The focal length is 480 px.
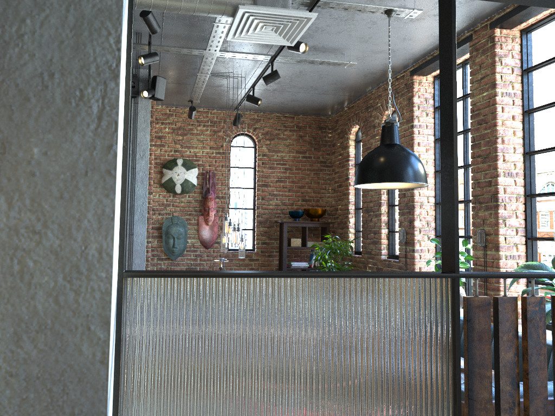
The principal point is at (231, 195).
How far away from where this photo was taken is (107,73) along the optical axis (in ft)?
2.68

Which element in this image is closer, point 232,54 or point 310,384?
point 310,384

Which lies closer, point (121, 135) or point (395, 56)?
point (121, 135)

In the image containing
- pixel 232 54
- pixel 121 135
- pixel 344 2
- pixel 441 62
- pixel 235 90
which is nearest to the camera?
pixel 121 135

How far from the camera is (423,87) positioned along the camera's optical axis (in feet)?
16.8

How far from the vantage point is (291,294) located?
3.25 feet

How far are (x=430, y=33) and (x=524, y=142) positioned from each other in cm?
127

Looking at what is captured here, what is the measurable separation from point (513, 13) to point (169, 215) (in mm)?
4715

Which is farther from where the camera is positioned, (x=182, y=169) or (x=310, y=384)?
(x=182, y=169)

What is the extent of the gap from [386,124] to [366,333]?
275cm

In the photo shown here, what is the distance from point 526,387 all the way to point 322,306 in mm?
520

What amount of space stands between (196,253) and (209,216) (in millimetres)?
582

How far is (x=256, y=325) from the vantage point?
3.20ft

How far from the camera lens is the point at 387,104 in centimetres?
561

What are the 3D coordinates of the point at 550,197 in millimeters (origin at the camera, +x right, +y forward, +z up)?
(2430, 3647, -17)

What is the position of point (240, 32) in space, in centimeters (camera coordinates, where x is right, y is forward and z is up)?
(6, 330, 113)

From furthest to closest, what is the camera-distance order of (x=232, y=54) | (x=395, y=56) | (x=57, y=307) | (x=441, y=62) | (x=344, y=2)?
(x=395, y=56), (x=232, y=54), (x=344, y=2), (x=441, y=62), (x=57, y=307)

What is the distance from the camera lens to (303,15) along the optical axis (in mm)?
3004

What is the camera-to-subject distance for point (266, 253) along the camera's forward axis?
706 cm

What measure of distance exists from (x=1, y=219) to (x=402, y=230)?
16.0ft

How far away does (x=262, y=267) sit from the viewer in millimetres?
7048

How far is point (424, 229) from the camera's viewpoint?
4987mm

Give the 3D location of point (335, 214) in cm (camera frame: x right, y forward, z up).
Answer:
(153, 707, -28)
